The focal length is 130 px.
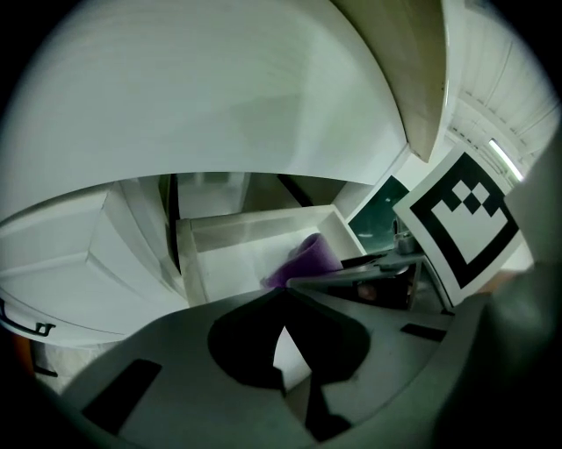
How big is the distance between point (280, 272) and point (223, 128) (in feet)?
0.46

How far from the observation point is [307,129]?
0.06m

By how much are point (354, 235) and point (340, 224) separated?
0.03 m

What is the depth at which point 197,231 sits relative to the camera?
11.6 centimetres

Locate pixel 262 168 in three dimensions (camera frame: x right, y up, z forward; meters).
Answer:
(-0.011, 0.030, 0.069)

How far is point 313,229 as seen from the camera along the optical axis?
0.27m

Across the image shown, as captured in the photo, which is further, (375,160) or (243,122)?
(375,160)

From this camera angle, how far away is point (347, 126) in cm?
7.1

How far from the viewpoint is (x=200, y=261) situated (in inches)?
5.71

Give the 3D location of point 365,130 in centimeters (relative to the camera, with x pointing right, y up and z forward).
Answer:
(6.5, 7.3, 8.1)

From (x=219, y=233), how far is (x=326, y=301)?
122mm

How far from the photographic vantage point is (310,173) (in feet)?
0.30

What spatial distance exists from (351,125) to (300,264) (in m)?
0.13

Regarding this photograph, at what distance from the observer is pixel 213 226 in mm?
125

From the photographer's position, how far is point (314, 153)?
0.08 meters

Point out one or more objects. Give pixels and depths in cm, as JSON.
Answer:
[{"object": "drawer", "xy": [255, 224], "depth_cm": 16.0}]

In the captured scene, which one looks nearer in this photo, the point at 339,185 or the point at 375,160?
the point at 375,160

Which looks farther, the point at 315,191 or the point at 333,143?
the point at 315,191
